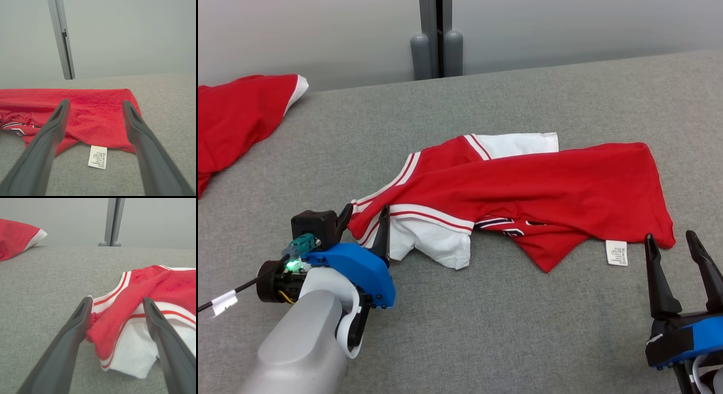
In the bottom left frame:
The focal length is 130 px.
Question: What is the depth value of point column 162, row 252 (metres)? Roughly is fine. Reply in plain English.
Answer: Somewhere near 0.34 meters.

Question: What distance is point column 0, row 368 from the camera at (metres)? Roughly is fine. Reply in plain English.
Answer: 0.15 meters, roughly.

Question: How far from the camera would you say point column 124, row 232 is (metres)? Roughly is fine. Reply in plain English.
Answer: Close to 0.60 meters.

Question: Which is more close to camera, point column 50, row 305 or the garment at column 192, row 285? Reply in plain English.
Answer: Should be the garment at column 192, row 285.

Question: Depth to point column 157, row 257, please. Answer in metres. Roughly is fine. Reply in plain English.
Answer: About 0.31 meters from the camera.

Question: is point column 47, row 216 nearer to camera compared to point column 76, row 265
Answer: No.

Question: how far between point column 124, row 232 and point column 157, row 257
Answer in metres. Roughly is fine. Reply in plain English.
Answer: Best guess: 0.35 meters.

Question: Estimate the true distance between the garment at column 192, row 285 and point column 50, row 305. Answer in metres. Roughly is fine. Reply in plain English.
Answer: 0.19 meters

